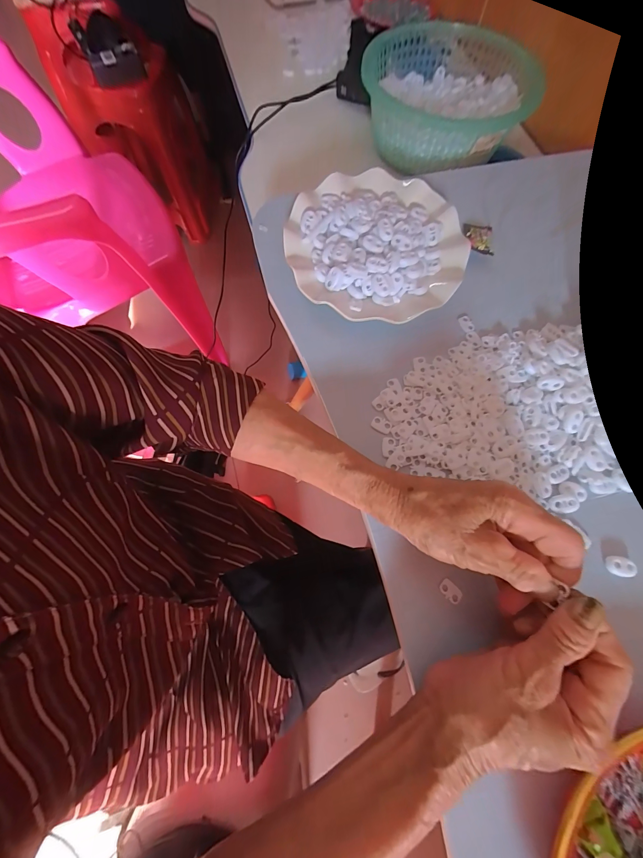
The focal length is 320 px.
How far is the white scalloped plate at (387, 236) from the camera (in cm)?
32.5
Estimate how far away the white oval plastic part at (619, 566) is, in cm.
26.0
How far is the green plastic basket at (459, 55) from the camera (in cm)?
45.3
